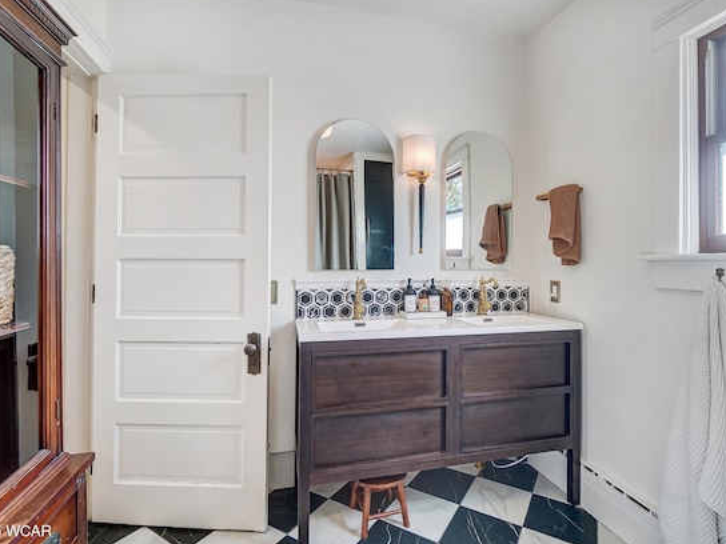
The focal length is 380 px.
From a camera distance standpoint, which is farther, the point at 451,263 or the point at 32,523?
the point at 451,263

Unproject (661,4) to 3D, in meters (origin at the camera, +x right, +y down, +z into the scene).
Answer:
(1.21, -1.08, 1.50)

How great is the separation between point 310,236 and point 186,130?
29.8 inches

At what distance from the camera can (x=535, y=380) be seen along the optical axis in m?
1.81

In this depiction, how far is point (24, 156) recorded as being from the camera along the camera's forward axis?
39.5 inches

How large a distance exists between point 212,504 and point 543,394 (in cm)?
162

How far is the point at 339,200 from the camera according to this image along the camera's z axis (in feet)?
6.98

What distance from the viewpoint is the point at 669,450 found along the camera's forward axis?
4.52 ft

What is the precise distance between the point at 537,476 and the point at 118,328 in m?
2.31

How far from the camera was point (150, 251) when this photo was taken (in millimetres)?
1769

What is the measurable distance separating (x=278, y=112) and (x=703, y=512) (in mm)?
2450

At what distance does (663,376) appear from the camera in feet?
4.94

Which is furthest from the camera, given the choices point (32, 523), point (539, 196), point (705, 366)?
point (539, 196)

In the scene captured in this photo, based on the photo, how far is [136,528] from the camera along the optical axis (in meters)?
1.76

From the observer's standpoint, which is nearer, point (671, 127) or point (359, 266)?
point (671, 127)

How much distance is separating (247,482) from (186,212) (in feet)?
4.09

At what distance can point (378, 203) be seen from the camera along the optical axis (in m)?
2.18

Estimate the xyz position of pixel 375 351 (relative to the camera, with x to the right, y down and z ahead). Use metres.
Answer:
(0.06, 0.34, 1.64)

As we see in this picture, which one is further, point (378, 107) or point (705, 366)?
point (378, 107)

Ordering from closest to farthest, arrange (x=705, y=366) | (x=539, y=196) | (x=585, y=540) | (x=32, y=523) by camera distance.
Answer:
(x=32, y=523) → (x=705, y=366) → (x=585, y=540) → (x=539, y=196)

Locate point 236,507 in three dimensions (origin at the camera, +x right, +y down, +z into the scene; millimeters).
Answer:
(-565, 1062, 1751)

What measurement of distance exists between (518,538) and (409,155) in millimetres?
1941

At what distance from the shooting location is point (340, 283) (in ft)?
6.97
